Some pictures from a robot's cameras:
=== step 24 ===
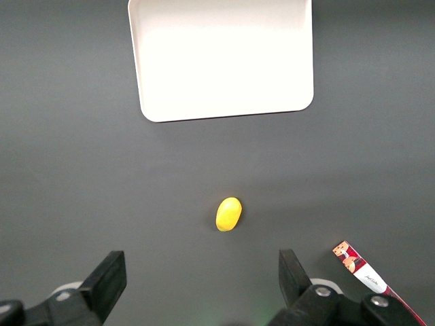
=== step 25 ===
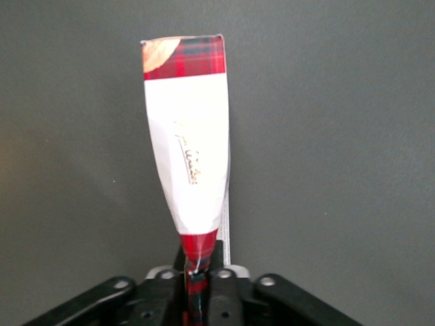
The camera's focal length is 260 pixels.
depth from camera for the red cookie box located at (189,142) 11.6 cm.
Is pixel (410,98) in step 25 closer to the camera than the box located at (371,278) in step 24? Yes.
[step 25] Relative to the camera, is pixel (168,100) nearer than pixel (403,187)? Yes.
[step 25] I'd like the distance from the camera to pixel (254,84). 20.1 cm.
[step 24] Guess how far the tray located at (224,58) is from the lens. 56.3 cm.
